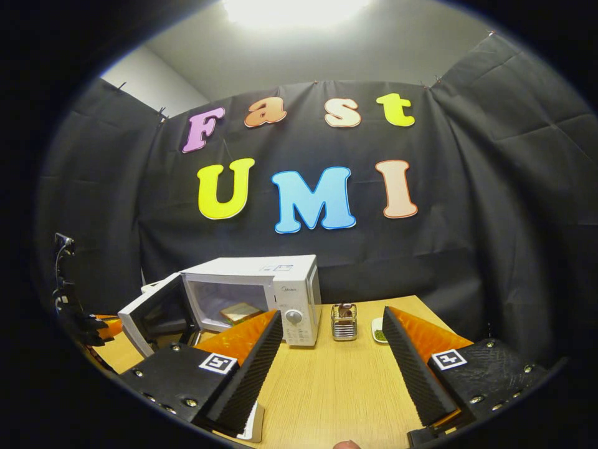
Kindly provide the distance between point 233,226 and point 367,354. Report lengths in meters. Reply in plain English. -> The distance is about 0.780 m.
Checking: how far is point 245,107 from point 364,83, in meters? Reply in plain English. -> Close to 0.699 m.
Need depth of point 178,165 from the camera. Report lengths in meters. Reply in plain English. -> Its depth is about 0.959 m.
